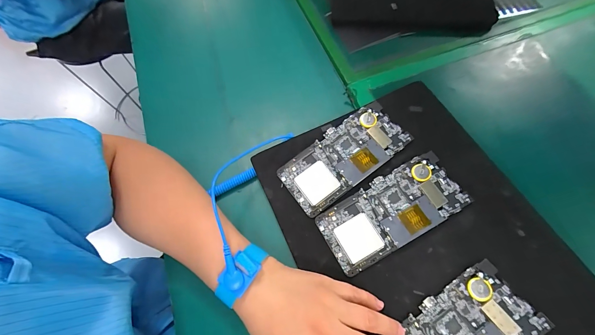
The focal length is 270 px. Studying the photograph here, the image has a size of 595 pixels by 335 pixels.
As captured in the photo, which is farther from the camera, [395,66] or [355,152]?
[395,66]

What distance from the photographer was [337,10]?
42.4 centimetres

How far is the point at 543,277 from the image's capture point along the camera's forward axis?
0.829ft

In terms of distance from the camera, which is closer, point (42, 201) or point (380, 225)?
point (42, 201)

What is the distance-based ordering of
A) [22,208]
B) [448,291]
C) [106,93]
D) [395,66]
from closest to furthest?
[22,208], [448,291], [395,66], [106,93]

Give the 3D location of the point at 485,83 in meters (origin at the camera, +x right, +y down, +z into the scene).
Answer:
(0.272, -0.122, 0.390)

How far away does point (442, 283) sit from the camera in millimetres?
268

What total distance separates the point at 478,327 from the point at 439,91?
30.3 cm

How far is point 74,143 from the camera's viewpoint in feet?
0.802

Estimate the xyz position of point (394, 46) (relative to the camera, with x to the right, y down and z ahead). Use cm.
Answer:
(14.3, -17.8, 39.6)

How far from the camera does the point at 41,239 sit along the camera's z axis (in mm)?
200

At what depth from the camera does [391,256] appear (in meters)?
0.284

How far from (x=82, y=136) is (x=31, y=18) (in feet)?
2.187

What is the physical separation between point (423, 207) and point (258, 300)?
0.192 metres

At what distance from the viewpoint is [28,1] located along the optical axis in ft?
2.091

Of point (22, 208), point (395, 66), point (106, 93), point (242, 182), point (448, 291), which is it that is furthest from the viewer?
point (106, 93)

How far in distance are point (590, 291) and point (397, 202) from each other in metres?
0.174

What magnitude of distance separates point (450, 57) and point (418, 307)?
0.331m

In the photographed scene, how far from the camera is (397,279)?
27.7 cm

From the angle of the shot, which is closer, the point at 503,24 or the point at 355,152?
the point at 355,152

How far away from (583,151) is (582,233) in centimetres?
28.6

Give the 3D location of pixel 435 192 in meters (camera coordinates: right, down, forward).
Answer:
(0.150, 0.027, 0.292)

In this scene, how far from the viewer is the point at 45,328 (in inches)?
6.70
